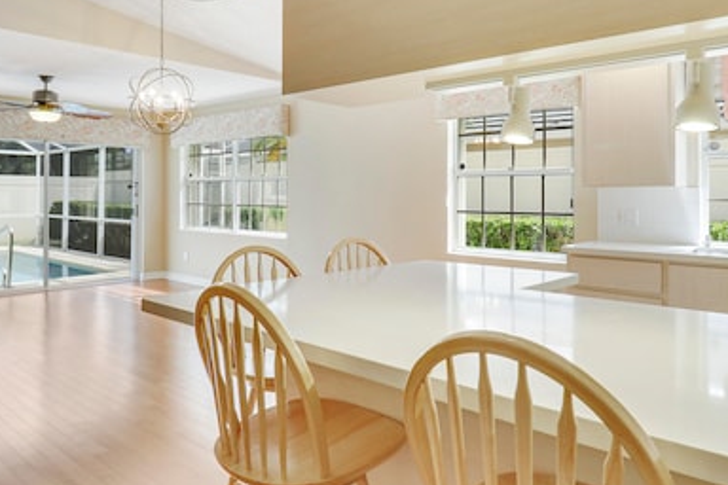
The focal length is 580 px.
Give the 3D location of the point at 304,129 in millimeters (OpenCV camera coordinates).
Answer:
(-638, -1231, 6231)

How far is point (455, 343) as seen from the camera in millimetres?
925

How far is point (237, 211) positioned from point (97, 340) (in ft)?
9.12

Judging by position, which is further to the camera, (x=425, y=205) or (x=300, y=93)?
(x=425, y=205)

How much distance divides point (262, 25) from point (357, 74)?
331cm

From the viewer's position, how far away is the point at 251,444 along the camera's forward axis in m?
1.58

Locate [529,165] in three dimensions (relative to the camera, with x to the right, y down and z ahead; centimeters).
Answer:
(130, -61, 446)

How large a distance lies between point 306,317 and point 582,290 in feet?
7.99

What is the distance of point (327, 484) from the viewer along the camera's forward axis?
1351 mm

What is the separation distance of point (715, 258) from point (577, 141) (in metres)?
1.30

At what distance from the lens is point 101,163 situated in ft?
26.4

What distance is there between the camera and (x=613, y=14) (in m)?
1.19

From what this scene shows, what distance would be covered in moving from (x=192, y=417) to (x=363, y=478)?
215 centimetres

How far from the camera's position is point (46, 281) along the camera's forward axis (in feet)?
24.5

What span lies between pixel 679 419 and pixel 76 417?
10.8 feet

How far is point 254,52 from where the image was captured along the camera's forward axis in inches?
209

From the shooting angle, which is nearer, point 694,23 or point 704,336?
point 694,23

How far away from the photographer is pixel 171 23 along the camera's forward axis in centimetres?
491

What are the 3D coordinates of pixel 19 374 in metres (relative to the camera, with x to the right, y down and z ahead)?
(-2.33, 0.88, 4.10)

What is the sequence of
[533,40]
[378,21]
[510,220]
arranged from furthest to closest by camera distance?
[510,220] > [378,21] > [533,40]

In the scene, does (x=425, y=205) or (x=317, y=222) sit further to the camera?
(x=317, y=222)

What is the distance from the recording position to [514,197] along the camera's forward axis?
4.57m

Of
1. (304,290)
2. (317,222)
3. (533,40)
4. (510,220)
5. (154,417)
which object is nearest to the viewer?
(533,40)
